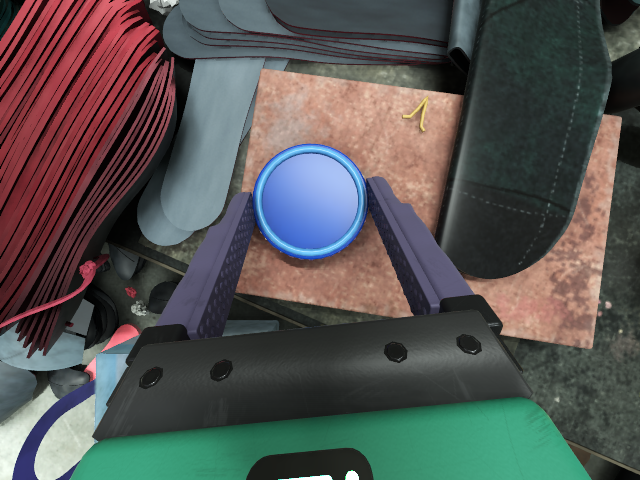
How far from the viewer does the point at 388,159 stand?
18.5 cm

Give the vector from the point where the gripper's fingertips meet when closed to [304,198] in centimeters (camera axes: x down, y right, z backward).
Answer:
(0.2, -0.3, 0.7)

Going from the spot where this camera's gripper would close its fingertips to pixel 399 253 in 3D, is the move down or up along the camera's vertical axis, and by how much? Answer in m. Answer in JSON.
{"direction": "down", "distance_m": 0.032}

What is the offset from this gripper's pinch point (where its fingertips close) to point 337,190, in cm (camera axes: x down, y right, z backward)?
(-0.3, 1.6, 0.7)

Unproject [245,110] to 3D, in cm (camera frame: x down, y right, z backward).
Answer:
(-10.5, -6.1, -22.0)

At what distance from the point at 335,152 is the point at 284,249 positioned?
6.4 cm

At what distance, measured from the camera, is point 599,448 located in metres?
0.218

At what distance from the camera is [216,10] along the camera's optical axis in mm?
214

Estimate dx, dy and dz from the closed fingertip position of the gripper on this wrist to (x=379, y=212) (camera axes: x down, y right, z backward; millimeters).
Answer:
(13, 36, 32)

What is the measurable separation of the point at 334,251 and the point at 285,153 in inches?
2.53

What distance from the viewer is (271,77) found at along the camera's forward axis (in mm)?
189

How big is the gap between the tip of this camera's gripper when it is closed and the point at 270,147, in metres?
0.052

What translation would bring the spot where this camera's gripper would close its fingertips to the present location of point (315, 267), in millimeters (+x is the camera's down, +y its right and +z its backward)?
(45, 3, -19)

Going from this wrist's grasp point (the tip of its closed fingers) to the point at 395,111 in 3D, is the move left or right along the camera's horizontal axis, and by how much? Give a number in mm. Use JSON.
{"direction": "right", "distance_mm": 58}

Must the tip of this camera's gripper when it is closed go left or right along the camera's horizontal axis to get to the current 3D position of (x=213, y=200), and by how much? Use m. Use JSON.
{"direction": "left", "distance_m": 0.080}

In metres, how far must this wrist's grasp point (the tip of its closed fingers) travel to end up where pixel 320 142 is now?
0.047

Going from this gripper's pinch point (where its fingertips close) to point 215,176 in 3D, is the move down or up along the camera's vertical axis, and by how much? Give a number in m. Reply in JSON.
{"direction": "up", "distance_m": 0.025}

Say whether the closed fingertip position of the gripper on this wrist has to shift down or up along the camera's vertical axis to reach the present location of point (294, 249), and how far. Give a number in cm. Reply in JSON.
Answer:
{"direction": "down", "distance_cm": 3.2}

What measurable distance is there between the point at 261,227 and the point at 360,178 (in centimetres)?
6.5

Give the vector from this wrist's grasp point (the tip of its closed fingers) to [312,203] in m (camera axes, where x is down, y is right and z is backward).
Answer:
(0.005, 0.002, 0.007)
